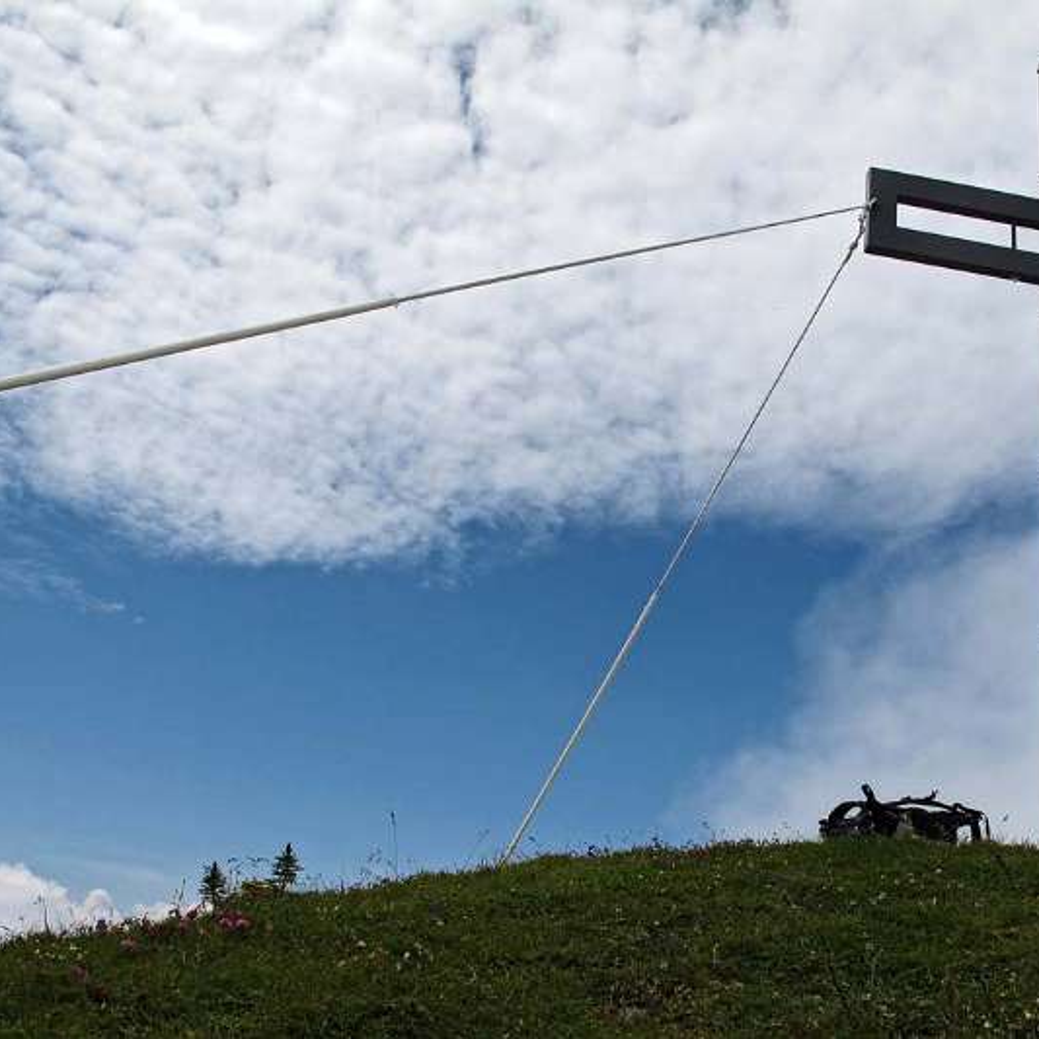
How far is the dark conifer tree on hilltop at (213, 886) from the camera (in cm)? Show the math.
Opposite edges: (214, 861), (214, 906)
True size: about 37.8 cm
Size in the image = 906 - 861 = 45 px
Focal length: about 1510 px
Distance = focal length * true size / size in the image = 1510 * 37.8 / 45 = 1268.4 cm
